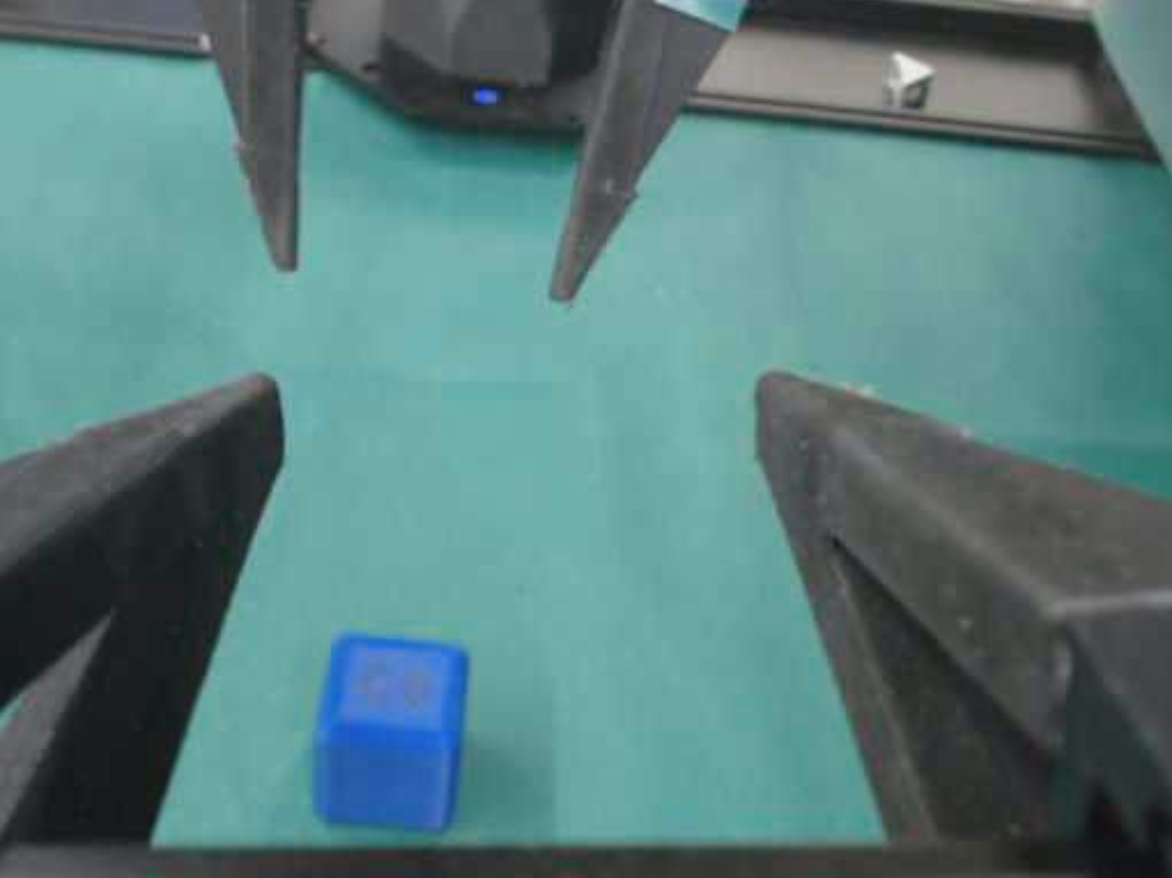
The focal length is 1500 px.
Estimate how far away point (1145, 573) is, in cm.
9.3
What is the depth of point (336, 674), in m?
0.39
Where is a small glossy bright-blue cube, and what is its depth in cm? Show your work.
Location: (391, 718)
Endpoints: (379, 825), (399, 639)
Size in pixels = √((399 − 379)² + (825 − 639)²) = 187 px
Real size ≈ 4.7 cm
Distance from the camera = focal length × real size ÷ size in pixels = 1500 × 4.7 ÷ 187 = 37.7 cm
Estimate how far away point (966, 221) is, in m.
0.67
